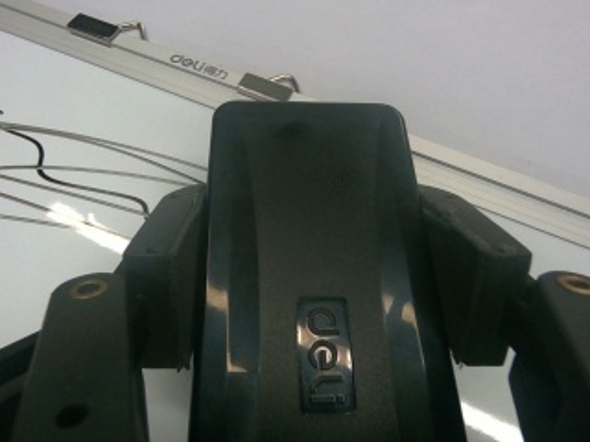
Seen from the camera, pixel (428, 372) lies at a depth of 7.3 centimetres.
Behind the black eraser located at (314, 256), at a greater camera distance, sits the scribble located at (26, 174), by 3.8 centimetres.
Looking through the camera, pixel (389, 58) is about 16.8 centimetres away.
